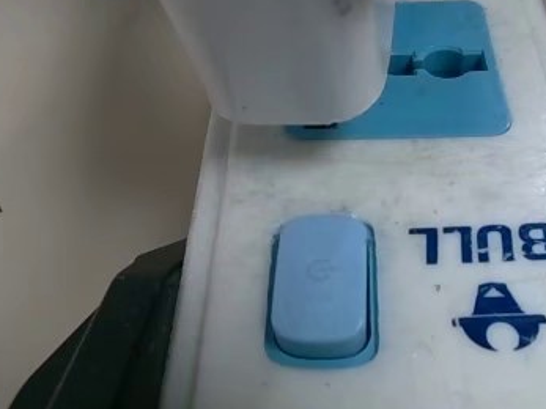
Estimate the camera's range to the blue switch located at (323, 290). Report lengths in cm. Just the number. 7.2
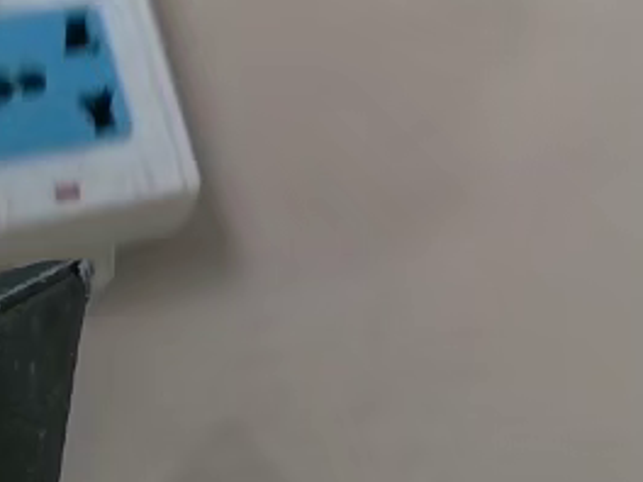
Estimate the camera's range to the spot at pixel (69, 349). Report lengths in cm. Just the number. 10.1
